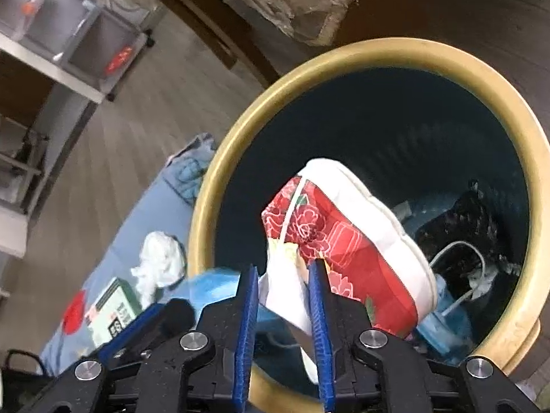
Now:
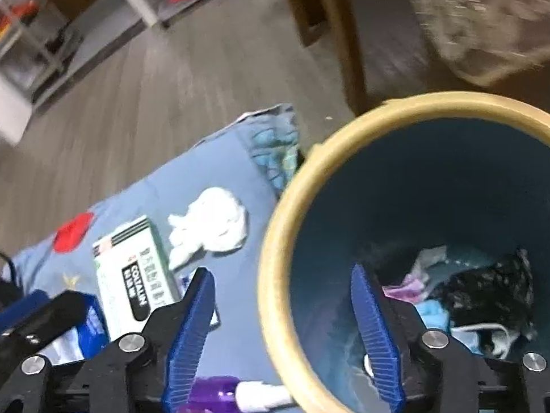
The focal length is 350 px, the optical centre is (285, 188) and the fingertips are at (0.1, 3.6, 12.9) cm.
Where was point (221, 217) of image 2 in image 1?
[160, 256]
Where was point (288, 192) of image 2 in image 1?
[195, 215]
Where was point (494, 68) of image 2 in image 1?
[325, 23]
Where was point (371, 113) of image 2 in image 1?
[243, 116]
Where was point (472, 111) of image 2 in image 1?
[332, 71]
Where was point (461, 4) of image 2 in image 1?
out of view
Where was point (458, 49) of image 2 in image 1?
[285, 24]
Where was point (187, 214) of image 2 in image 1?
[140, 263]
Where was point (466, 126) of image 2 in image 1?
[337, 86]
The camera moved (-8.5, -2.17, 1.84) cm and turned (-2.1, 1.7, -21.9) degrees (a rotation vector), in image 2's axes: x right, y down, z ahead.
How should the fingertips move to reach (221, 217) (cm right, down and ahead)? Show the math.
Same point in image 1: (160, 256)
Lens distortion: too large to triangulate
Estimated depth: about 29.1 cm
Right of the camera = (x - centre x) * depth / focal length = (221 - 285) * 29.1 / 350 = -5.3 cm
Down from the camera = (y - centre y) * depth / focal length = (217 - 188) * 29.1 / 350 = 2.4 cm
Offset = (right, down, depth) - fingertips = (-5.3, 2.4, 29.1) - (0.1, 3.6, 12.9) = (-5.4, -1.2, 16.2) cm
If I closed now, would that point be between the fingertips? no
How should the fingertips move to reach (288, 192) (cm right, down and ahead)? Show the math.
Same point in image 1: (195, 215)
Lens distortion: small
Corrected for the turn = (195, 215) rotated by (2.1, -1.7, 21.9) degrees = (183, 165)
Shift in x = 183 - 288 = -105 px
Pixels from centre = 183 - 285 = -102 px
Depth = (focal length * move right - pixels from centre * move ahead) / shift = (350 * (-8.5) - (-102) * 1.84) / (-105) = (-2975 - (-187.68)) / (-105) = -2787.32 / (-105) = 26.5 cm
Right of the camera = (x - centre x) * depth / focal length = (288 - 285) * 26.5 / 350 = 0.2 cm
Down from the camera = (y - centre y) * depth / focal length = (192 - 188) * 26.5 / 350 = 0.3 cm
Offset = (right, down, depth) - fingertips = (0.2, 0.3, 26.5) - (0.1, 3.6, 12.9) = (0.1, -3.3, 13.6) cm
If I closed now, would that point be between the fingertips? no
